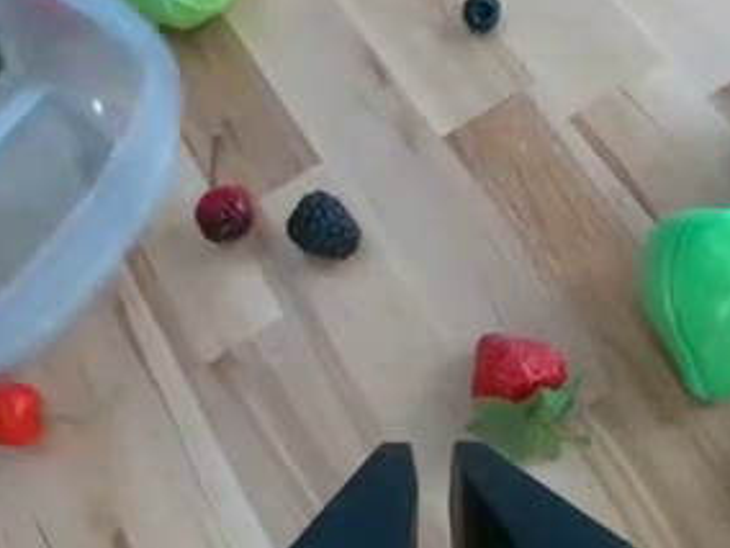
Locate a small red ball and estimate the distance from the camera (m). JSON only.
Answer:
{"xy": [6, 412], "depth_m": 0.298}

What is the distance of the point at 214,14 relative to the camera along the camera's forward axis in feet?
1.189

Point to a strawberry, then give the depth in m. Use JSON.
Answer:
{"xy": [523, 371], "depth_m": 0.262}

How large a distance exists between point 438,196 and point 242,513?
0.137 metres

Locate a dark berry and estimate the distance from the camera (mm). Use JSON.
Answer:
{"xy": [325, 225], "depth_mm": 306}

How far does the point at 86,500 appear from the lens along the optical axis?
11.57 inches

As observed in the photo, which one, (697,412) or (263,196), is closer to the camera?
(697,412)

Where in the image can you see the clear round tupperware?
(14, 189)

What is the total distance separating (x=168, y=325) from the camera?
317mm

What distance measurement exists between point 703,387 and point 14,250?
267mm

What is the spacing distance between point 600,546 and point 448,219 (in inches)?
9.77

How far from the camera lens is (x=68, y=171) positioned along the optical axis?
13.87 inches

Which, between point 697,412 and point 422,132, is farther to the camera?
point 422,132

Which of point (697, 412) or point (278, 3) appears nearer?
point (697, 412)

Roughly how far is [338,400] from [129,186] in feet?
0.360

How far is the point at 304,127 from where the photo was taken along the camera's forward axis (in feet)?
1.128

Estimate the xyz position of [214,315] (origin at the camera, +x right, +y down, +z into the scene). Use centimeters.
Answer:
(-5.7, 1.6, 31.6)

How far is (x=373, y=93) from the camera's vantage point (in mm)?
345

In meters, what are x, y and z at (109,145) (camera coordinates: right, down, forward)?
(-0.107, -0.054, 0.354)

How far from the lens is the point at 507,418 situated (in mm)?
261

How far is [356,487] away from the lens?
89mm
